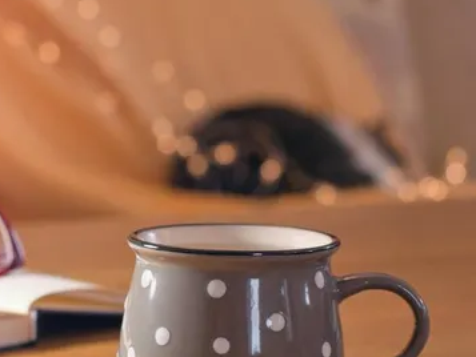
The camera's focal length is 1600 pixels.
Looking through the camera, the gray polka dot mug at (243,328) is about 613 mm away.
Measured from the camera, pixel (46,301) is 773 mm away.
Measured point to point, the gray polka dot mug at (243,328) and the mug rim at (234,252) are 29 mm apart.
